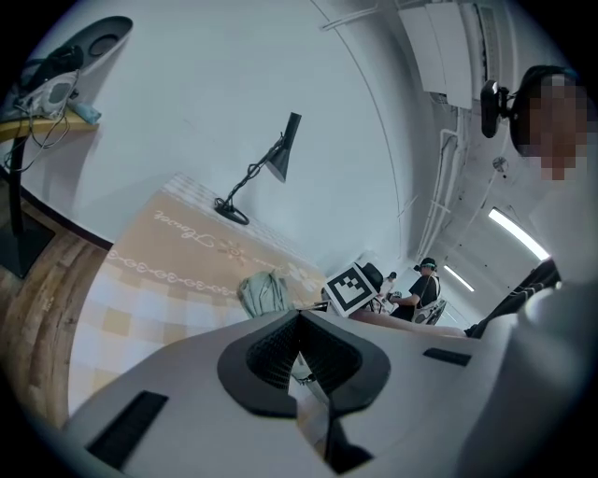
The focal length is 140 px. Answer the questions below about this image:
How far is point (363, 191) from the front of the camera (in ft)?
4.503

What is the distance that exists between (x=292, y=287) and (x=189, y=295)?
0.351 meters

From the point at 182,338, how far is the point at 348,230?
1.698m

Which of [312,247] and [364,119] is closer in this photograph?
[364,119]

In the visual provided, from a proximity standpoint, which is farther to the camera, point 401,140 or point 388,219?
point 388,219

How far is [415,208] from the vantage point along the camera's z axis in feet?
7.682

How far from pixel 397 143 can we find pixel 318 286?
1.740 metres

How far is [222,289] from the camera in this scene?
0.828ft

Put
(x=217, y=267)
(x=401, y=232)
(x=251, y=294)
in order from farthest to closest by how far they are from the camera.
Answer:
(x=401, y=232) → (x=217, y=267) → (x=251, y=294)

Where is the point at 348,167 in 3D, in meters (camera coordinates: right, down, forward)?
(0.433, -0.632, 1.114)

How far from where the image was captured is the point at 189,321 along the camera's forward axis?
0.499 ft

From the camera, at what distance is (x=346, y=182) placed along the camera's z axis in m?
1.200

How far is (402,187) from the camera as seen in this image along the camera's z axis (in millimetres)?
1705

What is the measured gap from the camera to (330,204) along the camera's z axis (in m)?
1.256

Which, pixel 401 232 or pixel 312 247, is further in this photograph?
pixel 401 232

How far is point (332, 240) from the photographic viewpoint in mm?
1570

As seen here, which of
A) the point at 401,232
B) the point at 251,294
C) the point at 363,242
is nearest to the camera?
the point at 251,294

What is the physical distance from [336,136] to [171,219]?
113.7cm

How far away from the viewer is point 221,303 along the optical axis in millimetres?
224

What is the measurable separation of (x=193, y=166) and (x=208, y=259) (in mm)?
643

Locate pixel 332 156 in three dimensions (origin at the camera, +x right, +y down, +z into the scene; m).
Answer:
(0.263, -0.650, 0.988)

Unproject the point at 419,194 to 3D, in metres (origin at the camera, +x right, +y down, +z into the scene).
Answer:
(2.270, -0.855, 2.116)

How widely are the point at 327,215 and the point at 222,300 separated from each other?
1209 millimetres
